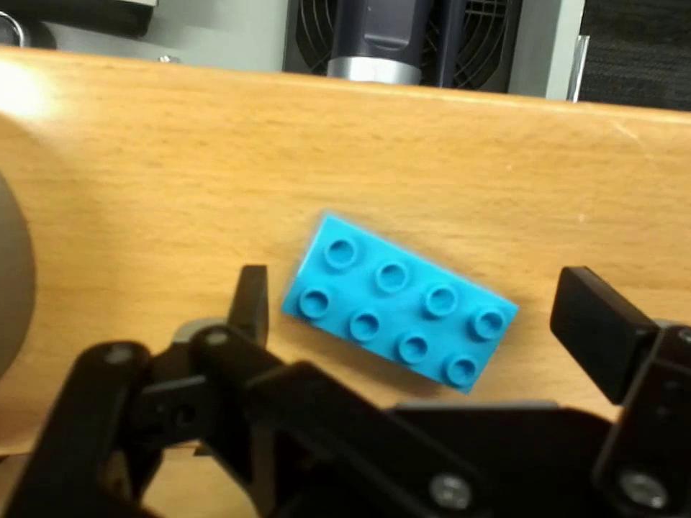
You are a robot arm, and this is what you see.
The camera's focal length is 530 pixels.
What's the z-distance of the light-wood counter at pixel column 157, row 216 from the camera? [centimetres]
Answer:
~16.1 centimetres
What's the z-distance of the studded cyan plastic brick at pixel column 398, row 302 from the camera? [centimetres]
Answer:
~16.5 centimetres
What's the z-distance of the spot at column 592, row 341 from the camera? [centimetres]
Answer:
~14.4 centimetres
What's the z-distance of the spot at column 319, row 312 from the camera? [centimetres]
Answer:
~16.2 centimetres
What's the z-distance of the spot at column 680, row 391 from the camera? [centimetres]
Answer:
~9.3 centimetres
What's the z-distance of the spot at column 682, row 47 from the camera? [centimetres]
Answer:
~119.3 centimetres
